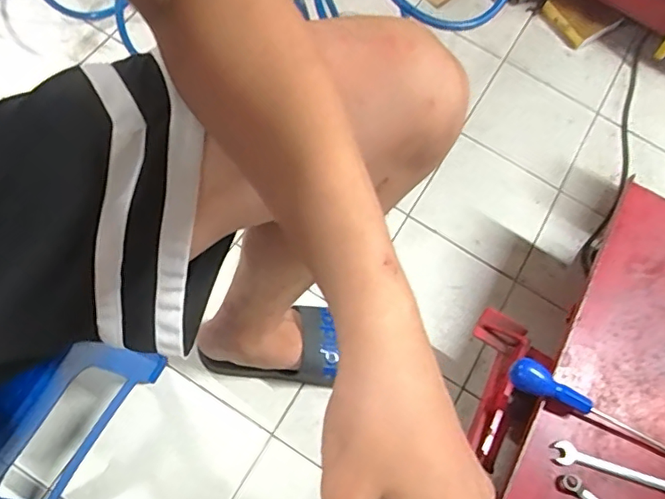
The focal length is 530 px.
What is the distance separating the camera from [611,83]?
3.157ft

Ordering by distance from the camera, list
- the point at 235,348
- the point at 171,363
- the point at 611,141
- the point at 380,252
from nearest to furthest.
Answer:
the point at 380,252
the point at 235,348
the point at 171,363
the point at 611,141

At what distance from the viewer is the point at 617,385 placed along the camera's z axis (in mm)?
605

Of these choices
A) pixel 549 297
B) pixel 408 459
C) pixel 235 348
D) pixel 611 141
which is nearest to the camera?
pixel 408 459

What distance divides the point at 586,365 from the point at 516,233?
0.976 feet

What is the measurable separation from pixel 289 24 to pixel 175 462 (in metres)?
0.583

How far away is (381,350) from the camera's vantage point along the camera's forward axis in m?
0.222

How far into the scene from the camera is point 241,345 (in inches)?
25.17

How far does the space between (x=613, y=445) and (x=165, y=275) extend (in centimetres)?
50.7

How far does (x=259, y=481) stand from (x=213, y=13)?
0.585 meters

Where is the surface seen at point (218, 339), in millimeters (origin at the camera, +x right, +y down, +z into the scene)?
(-141, 111, 657)

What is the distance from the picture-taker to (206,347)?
2.242 feet

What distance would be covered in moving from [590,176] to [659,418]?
443 millimetres

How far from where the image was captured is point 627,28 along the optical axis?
976mm

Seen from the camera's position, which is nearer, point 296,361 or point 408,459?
point 408,459

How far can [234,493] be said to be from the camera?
673 mm

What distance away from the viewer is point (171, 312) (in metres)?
0.410

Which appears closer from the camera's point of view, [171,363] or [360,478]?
[360,478]

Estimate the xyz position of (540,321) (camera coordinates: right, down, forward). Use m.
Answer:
(0.315, 0.110, 0.813)

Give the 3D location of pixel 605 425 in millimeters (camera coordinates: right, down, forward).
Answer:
(299, 193, 588)

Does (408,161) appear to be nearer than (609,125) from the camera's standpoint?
Yes

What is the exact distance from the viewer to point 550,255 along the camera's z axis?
0.848m

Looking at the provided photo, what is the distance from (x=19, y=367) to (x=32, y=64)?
27.12 inches
